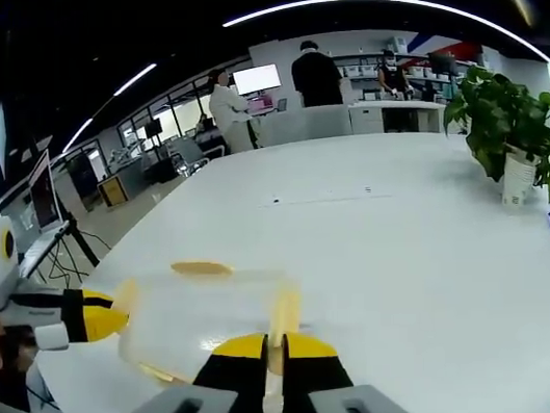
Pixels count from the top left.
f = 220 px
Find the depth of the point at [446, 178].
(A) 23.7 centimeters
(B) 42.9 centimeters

B

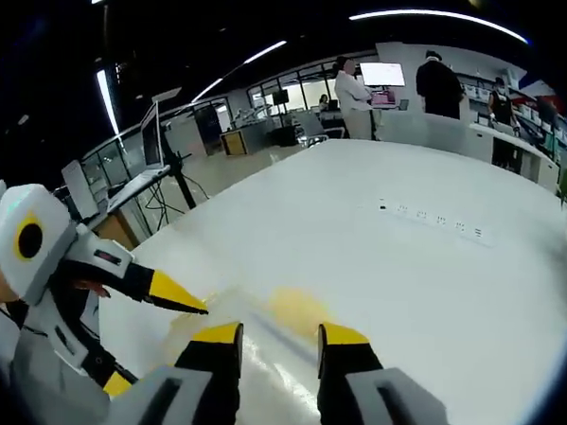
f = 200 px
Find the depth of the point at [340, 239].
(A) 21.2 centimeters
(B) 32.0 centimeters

B

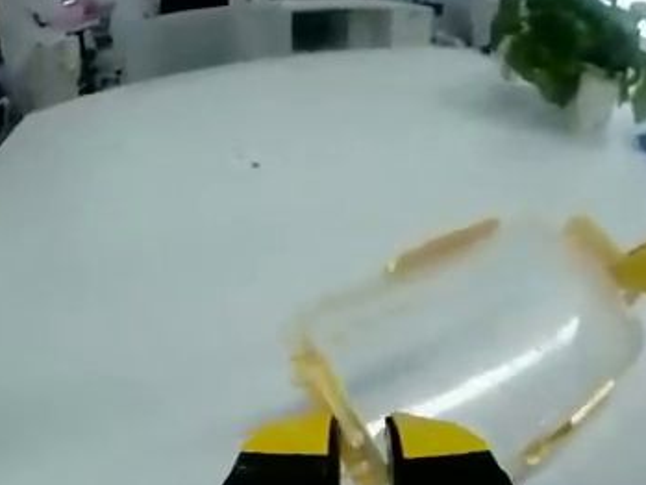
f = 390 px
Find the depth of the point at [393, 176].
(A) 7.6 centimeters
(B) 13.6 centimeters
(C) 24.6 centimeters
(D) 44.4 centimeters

D

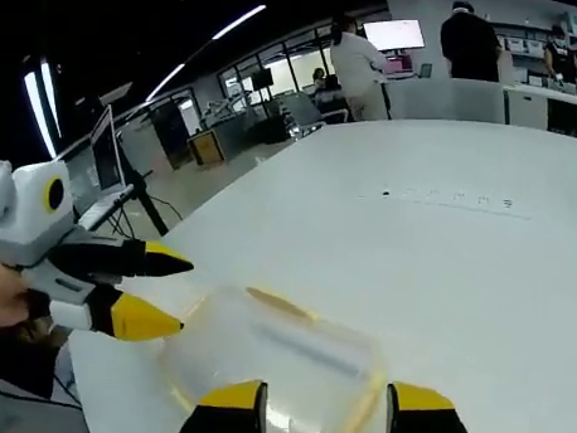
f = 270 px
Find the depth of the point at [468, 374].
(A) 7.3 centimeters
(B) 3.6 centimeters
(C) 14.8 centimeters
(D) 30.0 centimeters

C

